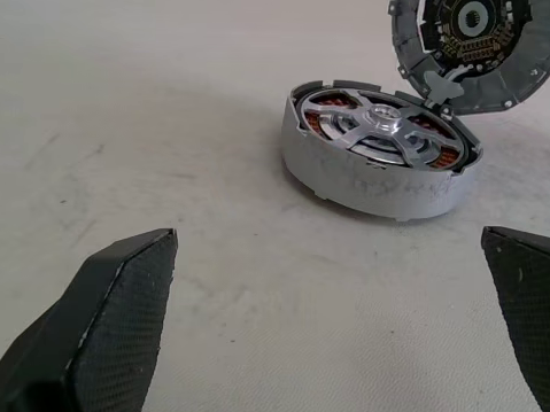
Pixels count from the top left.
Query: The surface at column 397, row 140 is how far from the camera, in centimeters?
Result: 20.4 centimeters.
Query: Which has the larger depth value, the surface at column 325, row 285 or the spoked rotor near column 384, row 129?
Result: The spoked rotor near column 384, row 129.
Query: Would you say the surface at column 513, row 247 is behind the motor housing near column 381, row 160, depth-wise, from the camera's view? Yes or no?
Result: No.
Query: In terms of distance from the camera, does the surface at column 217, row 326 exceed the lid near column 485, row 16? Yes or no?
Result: No.
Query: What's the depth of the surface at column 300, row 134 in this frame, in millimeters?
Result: 201 millimeters.
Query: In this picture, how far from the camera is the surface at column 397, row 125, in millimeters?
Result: 215 millimeters.
